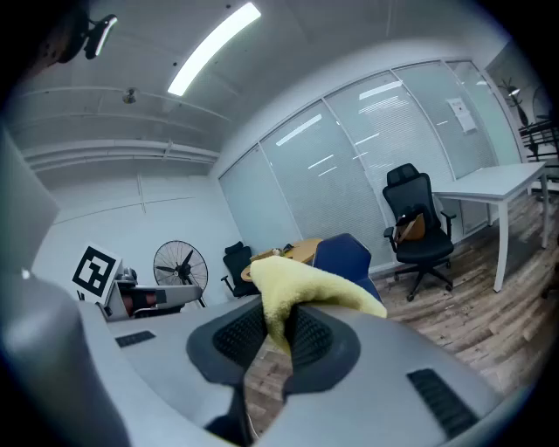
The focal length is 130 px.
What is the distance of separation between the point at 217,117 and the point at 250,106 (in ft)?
2.452

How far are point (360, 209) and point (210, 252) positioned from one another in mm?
2273

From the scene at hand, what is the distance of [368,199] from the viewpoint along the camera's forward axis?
4.427ft

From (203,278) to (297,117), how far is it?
2435mm

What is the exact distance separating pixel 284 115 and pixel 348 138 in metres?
0.930

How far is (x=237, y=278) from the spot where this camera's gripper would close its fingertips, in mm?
2225

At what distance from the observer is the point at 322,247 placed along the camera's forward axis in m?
1.029

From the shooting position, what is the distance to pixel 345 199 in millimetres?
1468

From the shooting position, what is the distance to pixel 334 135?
1.332 metres

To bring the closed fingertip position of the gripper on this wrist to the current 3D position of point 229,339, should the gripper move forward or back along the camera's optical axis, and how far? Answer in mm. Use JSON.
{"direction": "back", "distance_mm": 49}

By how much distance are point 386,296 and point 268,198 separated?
1.909 m

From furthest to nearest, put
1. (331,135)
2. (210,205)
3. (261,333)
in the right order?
(210,205)
(331,135)
(261,333)

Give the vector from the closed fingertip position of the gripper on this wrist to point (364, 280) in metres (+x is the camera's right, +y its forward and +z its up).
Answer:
(0.663, 0.766, -0.346)

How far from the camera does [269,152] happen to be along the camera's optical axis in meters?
1.751

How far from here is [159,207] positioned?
1587 mm

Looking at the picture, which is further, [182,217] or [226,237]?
[226,237]

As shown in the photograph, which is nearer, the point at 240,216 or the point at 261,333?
the point at 261,333

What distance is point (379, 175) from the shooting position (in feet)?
4.017

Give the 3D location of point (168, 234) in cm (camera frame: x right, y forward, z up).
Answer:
(-164.0, 161.2, -8.2)

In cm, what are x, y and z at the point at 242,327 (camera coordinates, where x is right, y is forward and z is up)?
(-2.3, 6.9, -6.2)

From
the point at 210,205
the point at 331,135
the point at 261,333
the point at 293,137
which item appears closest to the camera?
the point at 261,333

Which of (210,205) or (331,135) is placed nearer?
(331,135)

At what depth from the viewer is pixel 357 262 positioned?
89.2 cm

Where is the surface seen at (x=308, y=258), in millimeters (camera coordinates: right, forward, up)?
(239, 1035, -243)

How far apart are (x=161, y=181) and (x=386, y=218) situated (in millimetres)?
3267

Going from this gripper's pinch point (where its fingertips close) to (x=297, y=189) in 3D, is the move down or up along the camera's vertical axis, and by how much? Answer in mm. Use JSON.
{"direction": "up", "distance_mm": 573}

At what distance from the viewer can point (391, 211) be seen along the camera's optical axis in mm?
1253
